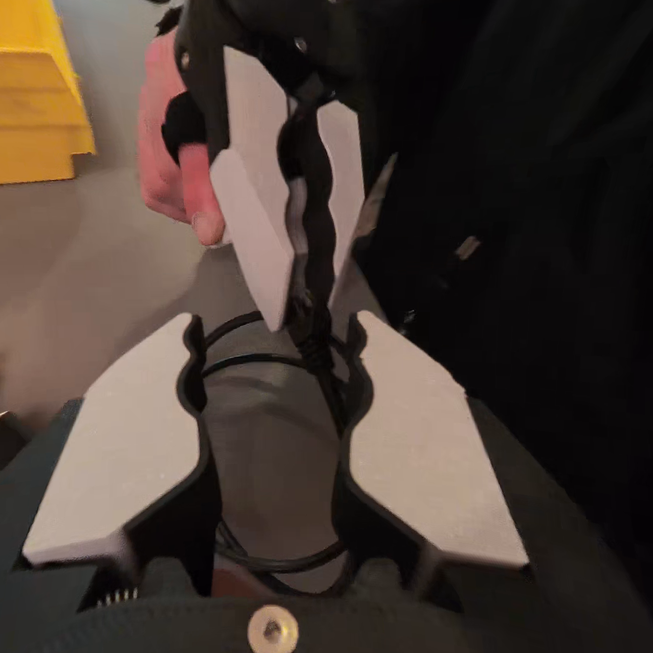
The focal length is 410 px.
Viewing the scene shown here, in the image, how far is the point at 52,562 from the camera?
5.4 cm

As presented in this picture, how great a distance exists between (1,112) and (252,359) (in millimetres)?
223

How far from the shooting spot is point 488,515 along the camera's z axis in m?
0.068

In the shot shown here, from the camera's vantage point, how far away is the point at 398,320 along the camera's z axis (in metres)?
0.357

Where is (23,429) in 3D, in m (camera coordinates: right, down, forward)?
(-0.160, 0.055, 0.193)

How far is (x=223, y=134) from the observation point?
138 mm

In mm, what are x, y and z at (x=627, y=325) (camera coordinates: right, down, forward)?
(158, 1, 240)

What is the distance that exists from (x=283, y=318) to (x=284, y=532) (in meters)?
0.154

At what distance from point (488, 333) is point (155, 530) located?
271 mm

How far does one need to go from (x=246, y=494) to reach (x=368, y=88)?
0.225 metres

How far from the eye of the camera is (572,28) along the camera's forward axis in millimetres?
245

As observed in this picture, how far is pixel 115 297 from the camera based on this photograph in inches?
10.68

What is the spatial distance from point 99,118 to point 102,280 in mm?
175

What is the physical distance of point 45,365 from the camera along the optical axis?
0.765 feet

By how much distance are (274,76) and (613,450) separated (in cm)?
27.8

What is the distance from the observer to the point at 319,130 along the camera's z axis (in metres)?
0.170

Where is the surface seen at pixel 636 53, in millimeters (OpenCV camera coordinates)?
(144, -128, 222)

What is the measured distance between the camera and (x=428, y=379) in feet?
0.326
